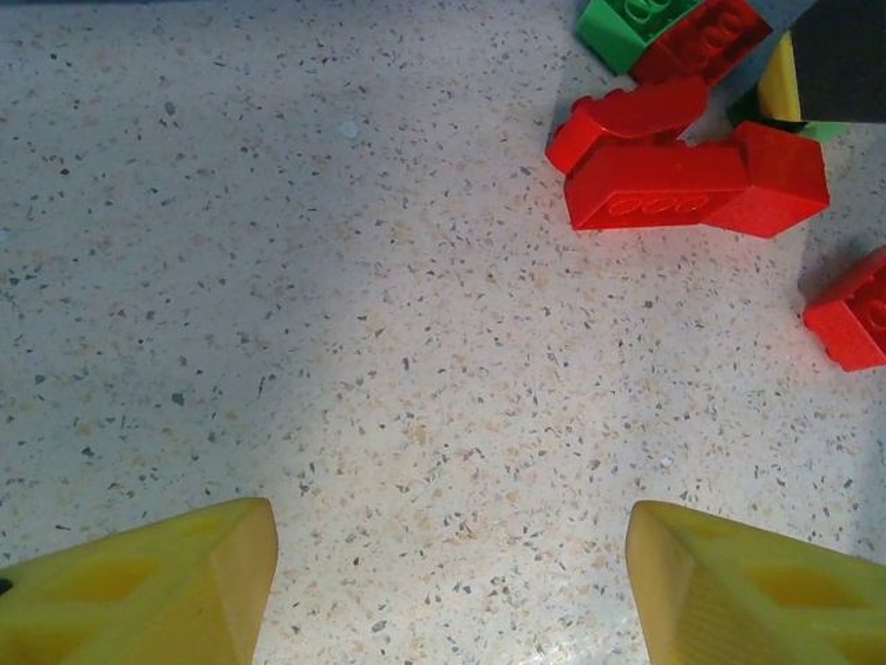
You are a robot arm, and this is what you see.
### A stop to keep the red lego @ (721, 31) from being dragged toward the gripper should go on which side of the red lego @ (721, 31), left or right, in the camera's view?
(A) right
(B) left
B

### For the longest reach from an image edge to the green brick @ (619, 28), should the arm enter from the right or left edge?
(A) left
(B) right
A

### Suppose I mirror this picture across its horizontal axis. Would the red lego @ (721, 31) then appear on the left or right?
(A) left
(B) right
B

